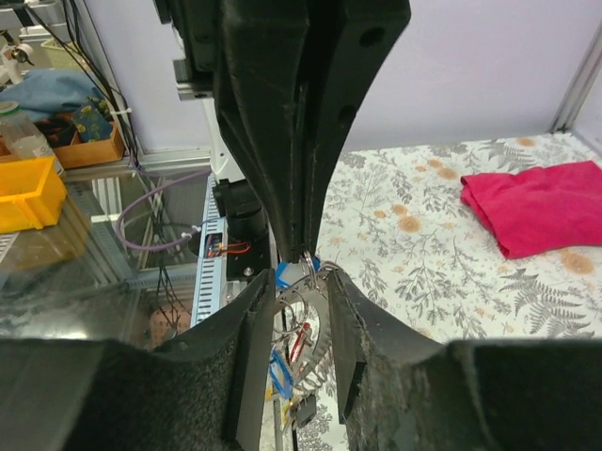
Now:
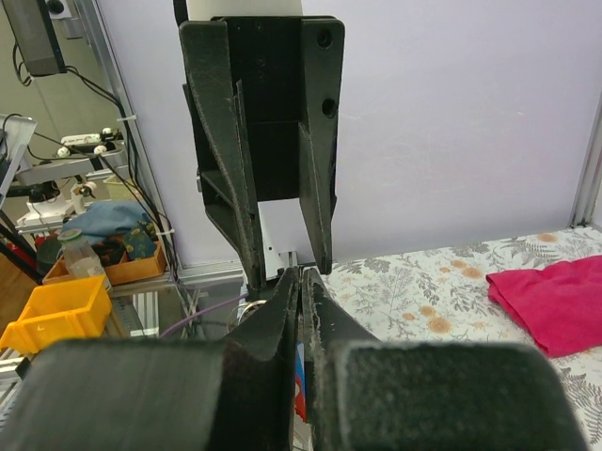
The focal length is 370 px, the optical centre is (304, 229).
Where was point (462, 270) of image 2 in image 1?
[438, 170]
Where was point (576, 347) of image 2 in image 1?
[534, 250]
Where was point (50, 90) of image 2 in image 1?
out of view
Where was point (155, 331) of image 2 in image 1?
[118, 216]
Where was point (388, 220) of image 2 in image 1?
[368, 112]
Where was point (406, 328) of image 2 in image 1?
[377, 225]
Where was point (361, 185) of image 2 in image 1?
hidden
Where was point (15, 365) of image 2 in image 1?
out of view
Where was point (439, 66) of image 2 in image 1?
out of view
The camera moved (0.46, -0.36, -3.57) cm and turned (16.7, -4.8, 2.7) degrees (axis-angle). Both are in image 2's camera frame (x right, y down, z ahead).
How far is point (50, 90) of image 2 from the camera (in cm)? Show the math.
Same point in image 1: out of view, so can't triangulate
Depth by eye ≈ 216.3 cm
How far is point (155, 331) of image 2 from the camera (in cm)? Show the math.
Same point in image 1: (118, 216)
Lens distortion: small
Corrected for the turn = (118, 216) rotated by (-16.7, 4.8, -2.7) degrees = (152, 333)
Parallax in x = 152 − 155 = -3 px, too small to triangulate
Depth by eye ≈ 72.2 cm
